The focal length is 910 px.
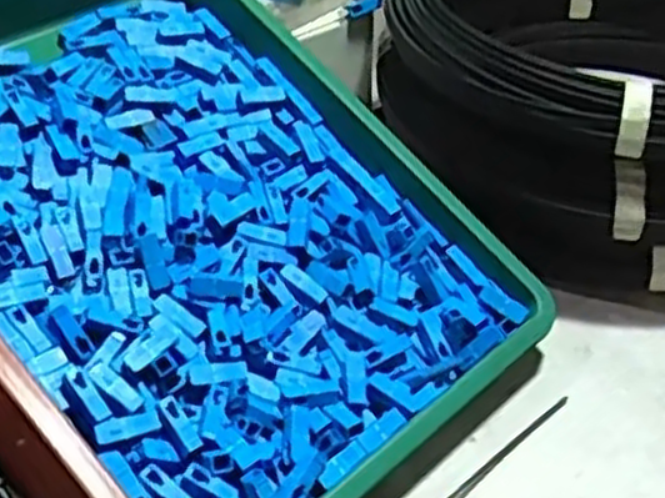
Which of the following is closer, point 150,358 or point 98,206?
point 150,358

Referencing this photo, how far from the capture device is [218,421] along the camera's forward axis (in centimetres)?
38.0

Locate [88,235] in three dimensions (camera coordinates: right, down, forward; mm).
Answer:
(-110, -6, 422)

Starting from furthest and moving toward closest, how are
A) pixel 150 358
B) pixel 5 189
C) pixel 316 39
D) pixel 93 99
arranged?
pixel 316 39
pixel 93 99
pixel 5 189
pixel 150 358

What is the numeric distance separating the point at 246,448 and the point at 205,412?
2.3 cm

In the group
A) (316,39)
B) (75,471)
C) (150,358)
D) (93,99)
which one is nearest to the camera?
(75,471)

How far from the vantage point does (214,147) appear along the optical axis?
0.471m

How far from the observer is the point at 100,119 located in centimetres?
46.7

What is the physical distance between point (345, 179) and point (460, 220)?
6.5 cm

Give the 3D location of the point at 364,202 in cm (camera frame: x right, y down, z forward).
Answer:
(1.7, -2.4, 47.2)

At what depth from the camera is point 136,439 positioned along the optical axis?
0.366m

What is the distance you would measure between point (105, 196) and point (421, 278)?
6.19 inches

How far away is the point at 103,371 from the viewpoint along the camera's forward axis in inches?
14.93

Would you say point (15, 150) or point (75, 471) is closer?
point (75, 471)

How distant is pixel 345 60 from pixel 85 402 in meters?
0.307

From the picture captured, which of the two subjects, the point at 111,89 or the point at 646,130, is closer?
the point at 646,130

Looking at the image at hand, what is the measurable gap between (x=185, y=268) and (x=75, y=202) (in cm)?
6.2

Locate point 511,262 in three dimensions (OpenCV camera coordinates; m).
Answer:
(0.090, 0.007, 0.451)

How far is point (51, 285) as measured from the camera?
404mm

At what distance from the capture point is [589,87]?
429mm

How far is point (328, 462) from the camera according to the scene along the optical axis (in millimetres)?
380

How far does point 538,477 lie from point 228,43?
286 millimetres

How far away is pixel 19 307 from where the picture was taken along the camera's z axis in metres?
0.391
